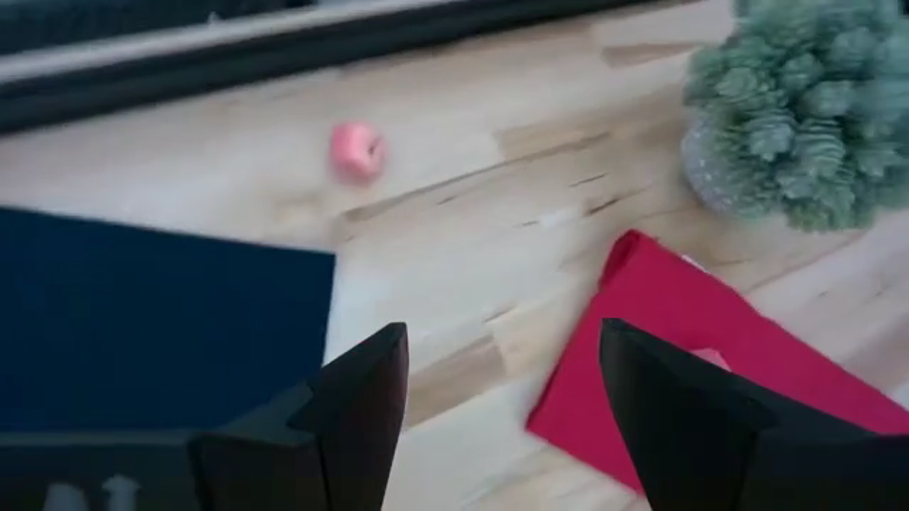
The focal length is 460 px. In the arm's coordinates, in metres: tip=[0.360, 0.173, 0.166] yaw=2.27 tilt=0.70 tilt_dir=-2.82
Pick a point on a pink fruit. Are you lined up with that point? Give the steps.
Pink fruit: pixel (357, 149)
Spot straight below the gripper: (392, 375)
Gap right in the image: about -0.030 m
Gap up in the image: about 0.123 m
Image right, in the arm's axes = (cos(yaw), sin(yaw)) = (cos(2.27), sin(2.27)) = (-0.644, 0.765)
Image up, in the arm's axes = (-sin(yaw), cos(yaw)) = (-0.765, -0.644)
Move = gap right * image right + gap up * image up = -0.030 * (-0.644, 0.765) + 0.123 * (-0.765, -0.644) = (-0.075, -0.102) m
Target = tip + move = (0.360, 0.173) + (-0.075, -0.102) = (0.285, 0.071) m
Length of the move = sqrt((-0.075)^2 + (-0.102)^2) = 0.127 m
Lined up (within 0.02 m)? 0.127 >= 0.02, so no
